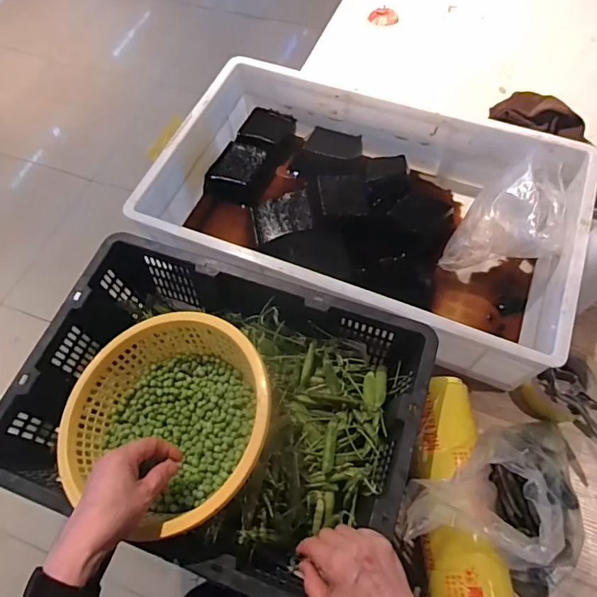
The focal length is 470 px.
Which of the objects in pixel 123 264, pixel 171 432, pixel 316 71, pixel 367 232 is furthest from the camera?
pixel 316 71

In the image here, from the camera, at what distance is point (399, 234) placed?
0.780 m

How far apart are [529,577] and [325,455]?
28.6 cm

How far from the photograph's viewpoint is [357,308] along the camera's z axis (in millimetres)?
611

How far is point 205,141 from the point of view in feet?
2.711

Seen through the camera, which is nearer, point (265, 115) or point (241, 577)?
point (241, 577)

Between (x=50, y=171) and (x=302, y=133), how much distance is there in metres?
1.158

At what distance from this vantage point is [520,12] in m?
0.976

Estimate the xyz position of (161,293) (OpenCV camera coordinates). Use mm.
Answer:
(-219, -9, 746)

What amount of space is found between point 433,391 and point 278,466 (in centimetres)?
22.3

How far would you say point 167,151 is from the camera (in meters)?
0.748

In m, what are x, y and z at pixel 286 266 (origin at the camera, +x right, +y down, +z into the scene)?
(-0.017, -0.046, 0.655)

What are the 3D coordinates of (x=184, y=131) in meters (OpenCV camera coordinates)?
(-0.189, -0.277, 0.770)

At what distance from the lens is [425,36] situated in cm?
96.4

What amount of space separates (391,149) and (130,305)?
1.741 feet

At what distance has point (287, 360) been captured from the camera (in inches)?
25.70

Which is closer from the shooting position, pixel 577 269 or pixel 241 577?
pixel 241 577

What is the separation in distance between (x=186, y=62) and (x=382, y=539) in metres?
2.335

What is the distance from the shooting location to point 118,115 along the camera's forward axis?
185.8 cm

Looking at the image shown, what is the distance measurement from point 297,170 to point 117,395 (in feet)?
1.807

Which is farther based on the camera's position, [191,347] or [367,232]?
[367,232]

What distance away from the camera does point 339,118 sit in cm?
84.6

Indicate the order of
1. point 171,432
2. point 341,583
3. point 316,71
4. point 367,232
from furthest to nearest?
point 316,71, point 367,232, point 171,432, point 341,583
